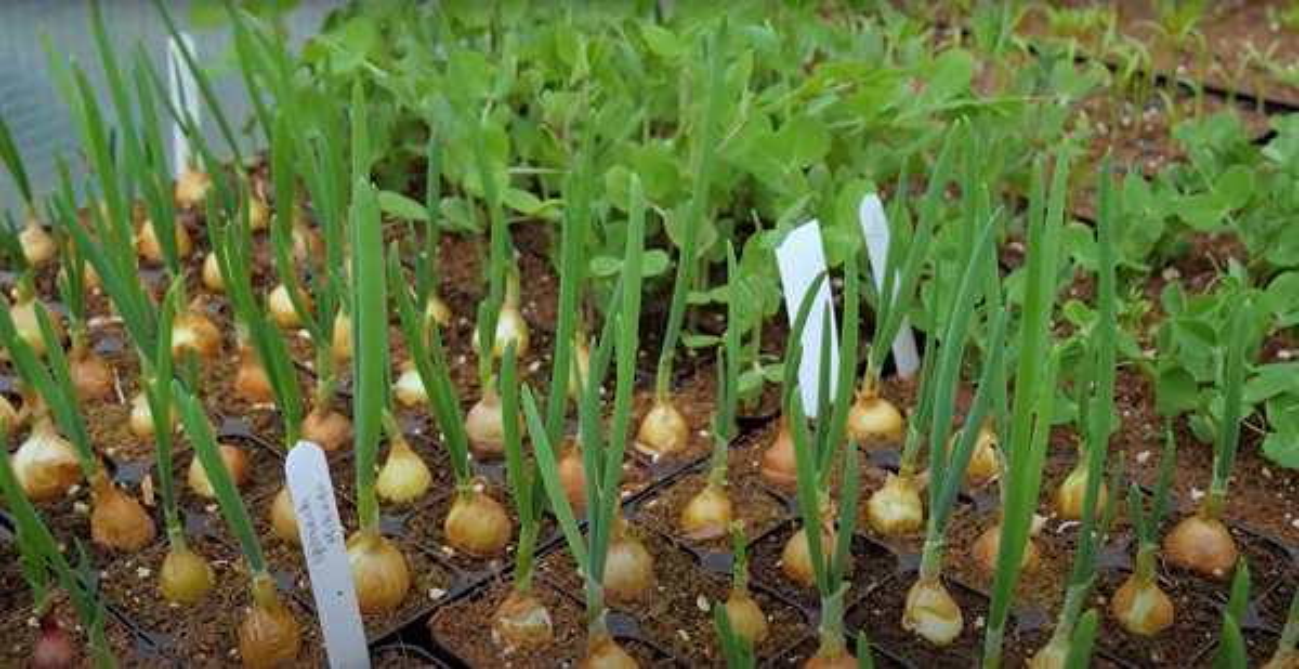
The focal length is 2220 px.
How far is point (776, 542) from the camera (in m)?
0.925
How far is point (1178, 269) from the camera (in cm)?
116.0
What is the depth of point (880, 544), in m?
0.915
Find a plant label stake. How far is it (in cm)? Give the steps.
Location: (795, 289)
Endpoints: (799, 226), (815, 414)
Size in pixels = sqrt((815 - 799)^2 + (414 - 226)^2) = 189 px
Real size: about 8.2 cm
Depth = focal length * real size / size in pixels = 2220 * 8.2 / 189 = 96.3 cm
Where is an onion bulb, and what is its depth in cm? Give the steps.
Location: (46, 462)
Endpoints: (40, 414), (48, 501)
Size in pixels = sqrt((48 - 40)^2 + (501 - 414)^2) = 87 px
Real size: about 3.7 cm
Depth = focal length * real size / size in pixels = 2220 * 3.7 / 87 = 94.4 cm
